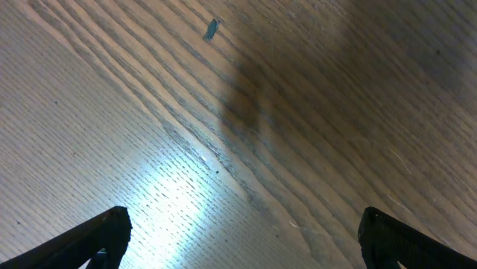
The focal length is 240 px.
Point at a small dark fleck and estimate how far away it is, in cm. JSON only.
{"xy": [214, 23], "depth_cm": 16.3}
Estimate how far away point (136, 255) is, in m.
0.189
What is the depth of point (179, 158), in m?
0.177
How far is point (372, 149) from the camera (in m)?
0.170
